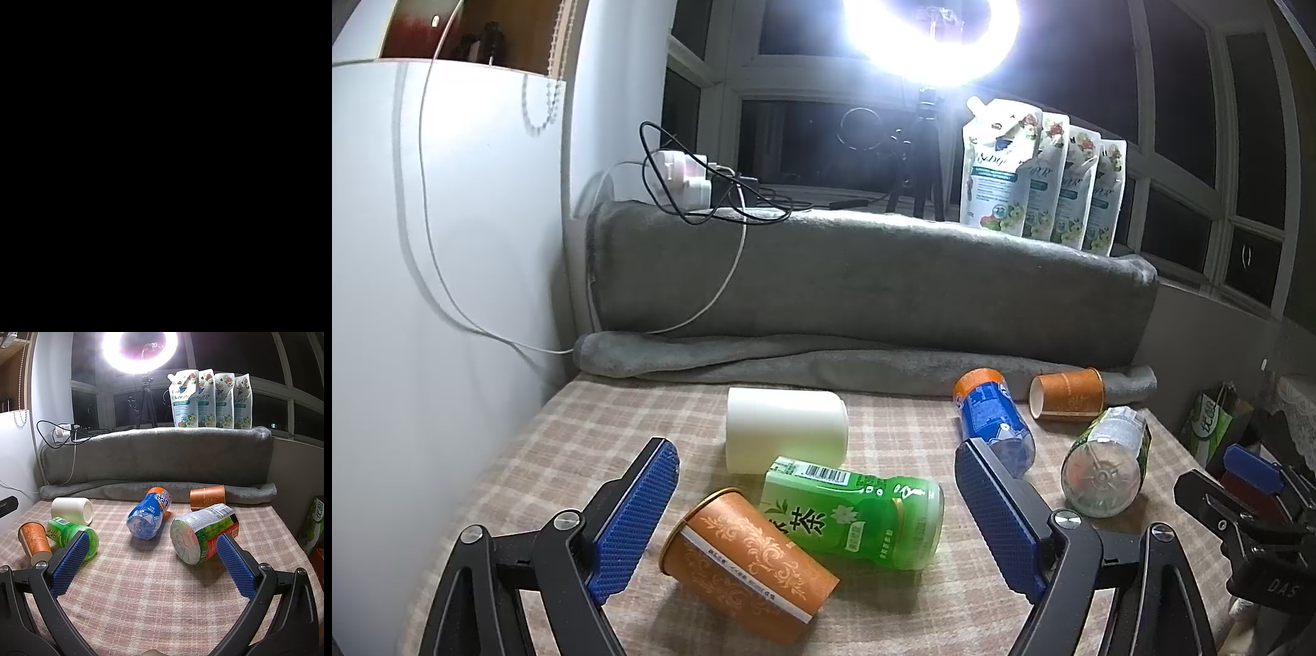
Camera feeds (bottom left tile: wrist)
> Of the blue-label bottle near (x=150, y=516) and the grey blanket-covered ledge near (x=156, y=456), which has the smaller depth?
The blue-label bottle
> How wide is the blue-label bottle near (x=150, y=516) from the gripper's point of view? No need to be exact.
Approx. 6 cm
